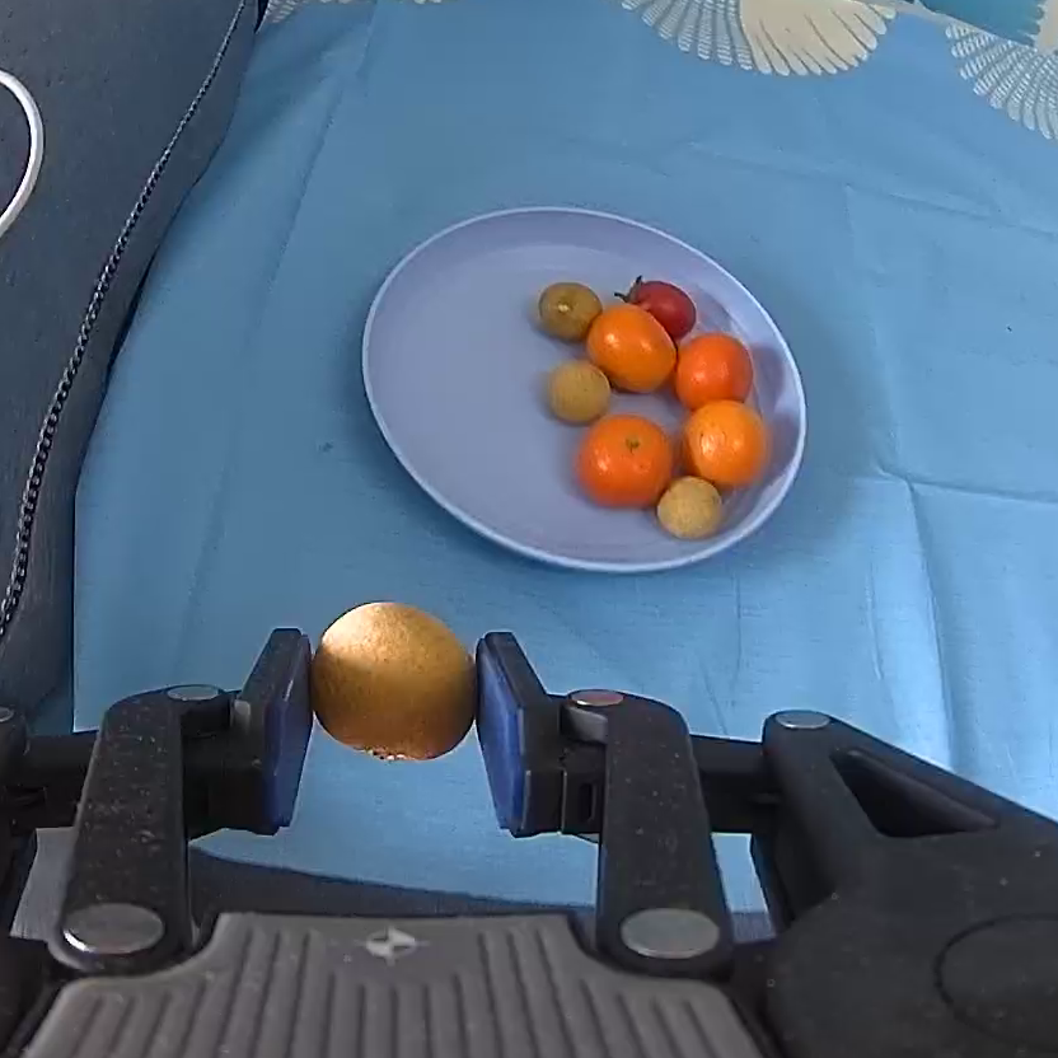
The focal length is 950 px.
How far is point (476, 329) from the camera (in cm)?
43.1
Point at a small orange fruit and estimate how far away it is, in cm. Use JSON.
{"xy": [626, 455], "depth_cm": 36.9}
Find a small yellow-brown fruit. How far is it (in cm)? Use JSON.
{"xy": [393, 674], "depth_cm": 13.2}
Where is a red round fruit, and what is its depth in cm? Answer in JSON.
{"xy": [675, 313], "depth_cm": 42.6}
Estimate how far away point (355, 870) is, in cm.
30.4
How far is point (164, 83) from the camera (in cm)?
44.7
